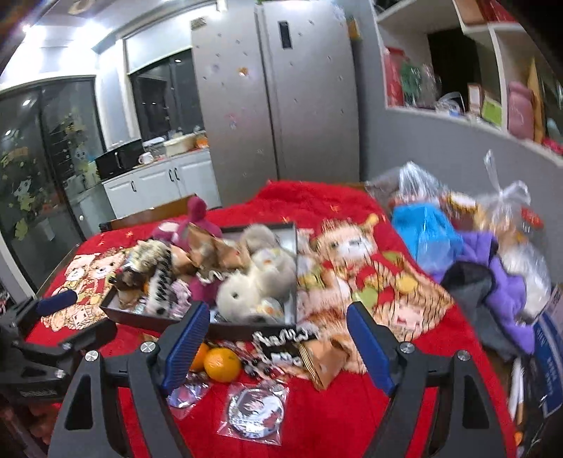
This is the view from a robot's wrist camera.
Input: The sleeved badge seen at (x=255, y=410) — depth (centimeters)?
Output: about 16 centimeters
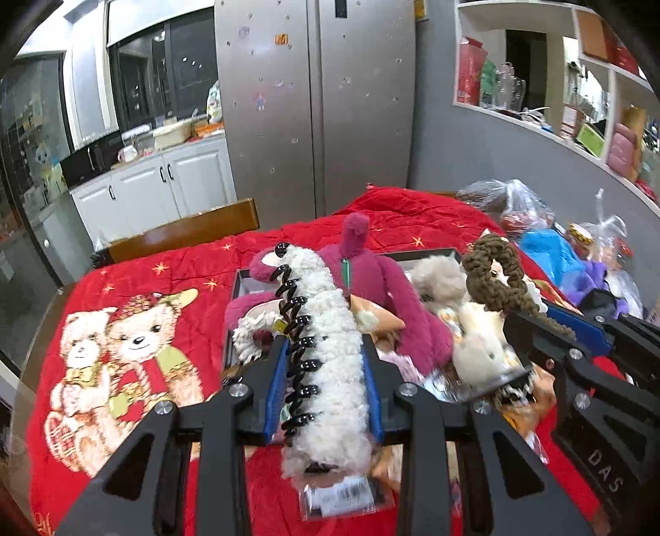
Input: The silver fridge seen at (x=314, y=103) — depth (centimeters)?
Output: about 91 centimeters
